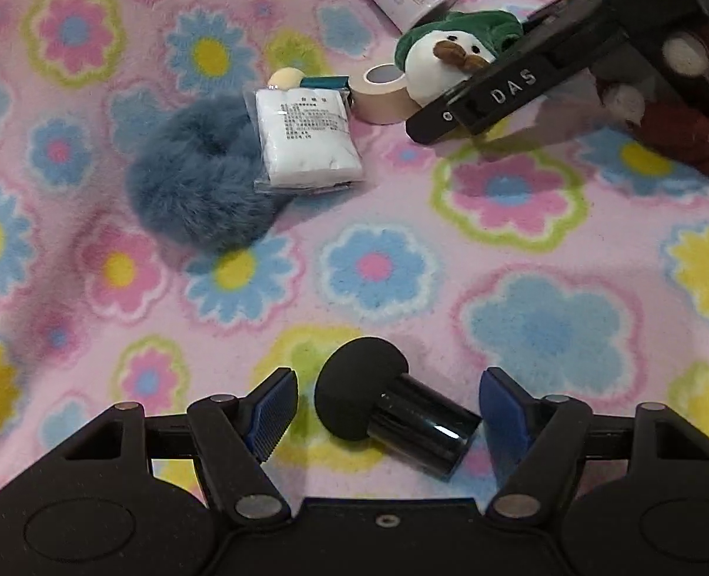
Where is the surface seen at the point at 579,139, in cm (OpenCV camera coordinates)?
(12.2, -8.1, 20.5)

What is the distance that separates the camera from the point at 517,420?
0.10 metres

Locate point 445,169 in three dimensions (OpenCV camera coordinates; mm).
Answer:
(48, -63, 224)

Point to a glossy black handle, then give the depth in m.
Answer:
[392, 409], 0.133 m

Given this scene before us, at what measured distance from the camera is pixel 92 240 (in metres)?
0.23

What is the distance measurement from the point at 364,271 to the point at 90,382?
0.16 meters

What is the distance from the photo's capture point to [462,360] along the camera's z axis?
0.536ft

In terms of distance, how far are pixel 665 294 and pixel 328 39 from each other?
294mm

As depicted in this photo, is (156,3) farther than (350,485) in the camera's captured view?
Yes

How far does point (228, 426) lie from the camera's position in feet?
0.29

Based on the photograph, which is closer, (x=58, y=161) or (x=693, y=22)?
(x=693, y=22)

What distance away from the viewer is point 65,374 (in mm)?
211

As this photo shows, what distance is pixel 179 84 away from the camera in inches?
9.89

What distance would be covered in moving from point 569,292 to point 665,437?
9.4 centimetres

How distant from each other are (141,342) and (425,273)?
0.506 feet

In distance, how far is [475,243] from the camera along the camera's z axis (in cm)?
19.2

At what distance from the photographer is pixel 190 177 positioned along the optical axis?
0.681ft

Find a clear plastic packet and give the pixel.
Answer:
(310, 139)

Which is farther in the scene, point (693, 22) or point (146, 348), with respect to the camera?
point (146, 348)
